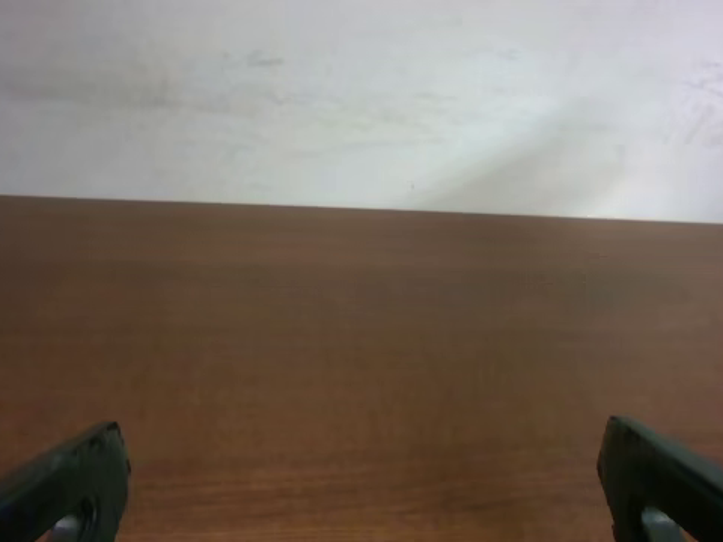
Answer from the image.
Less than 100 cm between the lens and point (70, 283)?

yes

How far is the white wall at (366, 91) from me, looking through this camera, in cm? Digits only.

57.0

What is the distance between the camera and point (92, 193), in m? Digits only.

0.598

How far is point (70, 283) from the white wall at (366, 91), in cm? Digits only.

37.1

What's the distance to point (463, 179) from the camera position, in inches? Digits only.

24.9

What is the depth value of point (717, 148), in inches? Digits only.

25.3

